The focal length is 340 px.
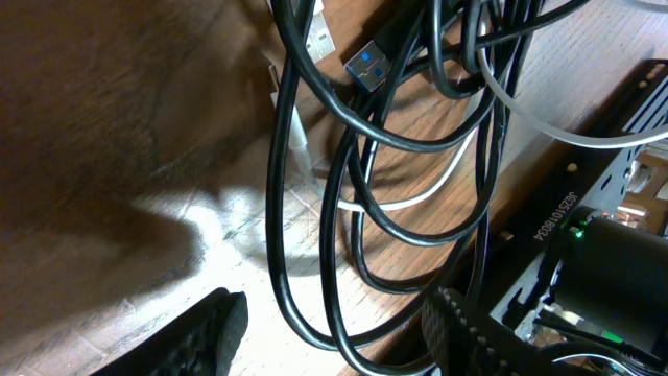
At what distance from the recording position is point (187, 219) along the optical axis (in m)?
0.096

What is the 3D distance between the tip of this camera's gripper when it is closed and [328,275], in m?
0.012

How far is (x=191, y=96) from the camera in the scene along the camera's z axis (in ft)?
0.283

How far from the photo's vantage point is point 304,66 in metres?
0.082

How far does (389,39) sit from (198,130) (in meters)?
0.066

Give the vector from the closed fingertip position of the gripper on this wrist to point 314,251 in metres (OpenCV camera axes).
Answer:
(-0.007, -0.010, 0.034)

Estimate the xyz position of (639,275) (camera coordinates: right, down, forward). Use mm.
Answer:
(158, 45, 176)

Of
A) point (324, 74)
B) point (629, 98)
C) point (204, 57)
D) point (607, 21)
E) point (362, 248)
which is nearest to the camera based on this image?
point (204, 57)

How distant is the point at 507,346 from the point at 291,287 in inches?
3.21

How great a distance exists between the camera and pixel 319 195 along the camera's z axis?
12.1 cm

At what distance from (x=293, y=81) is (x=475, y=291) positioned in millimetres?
148

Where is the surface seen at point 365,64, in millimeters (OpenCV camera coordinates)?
(9, -40, 109)

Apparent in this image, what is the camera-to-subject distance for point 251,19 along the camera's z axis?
0.088 meters

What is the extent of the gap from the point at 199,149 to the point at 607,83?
11.65 inches

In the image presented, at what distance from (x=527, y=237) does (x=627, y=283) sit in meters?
0.051

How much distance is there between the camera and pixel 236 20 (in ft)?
0.284

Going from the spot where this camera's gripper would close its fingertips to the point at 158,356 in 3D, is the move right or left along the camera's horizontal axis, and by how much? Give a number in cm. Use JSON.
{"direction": "left", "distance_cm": 3.1}

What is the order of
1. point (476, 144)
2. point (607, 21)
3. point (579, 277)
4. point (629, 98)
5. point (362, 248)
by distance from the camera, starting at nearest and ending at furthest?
point (362, 248) → point (476, 144) → point (579, 277) → point (607, 21) → point (629, 98)

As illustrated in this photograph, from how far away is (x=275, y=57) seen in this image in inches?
3.77

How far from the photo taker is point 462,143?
15.9cm

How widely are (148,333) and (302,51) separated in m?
0.092

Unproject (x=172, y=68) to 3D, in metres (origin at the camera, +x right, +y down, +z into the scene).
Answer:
(-0.040, -0.029, 0.082)

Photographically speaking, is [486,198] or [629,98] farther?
[629,98]

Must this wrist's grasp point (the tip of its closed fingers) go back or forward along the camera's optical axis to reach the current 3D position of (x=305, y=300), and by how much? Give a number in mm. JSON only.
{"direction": "forward", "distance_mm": 40}

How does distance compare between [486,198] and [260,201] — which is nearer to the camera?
[260,201]

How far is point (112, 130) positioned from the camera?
0.078 metres

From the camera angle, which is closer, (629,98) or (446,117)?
(446,117)
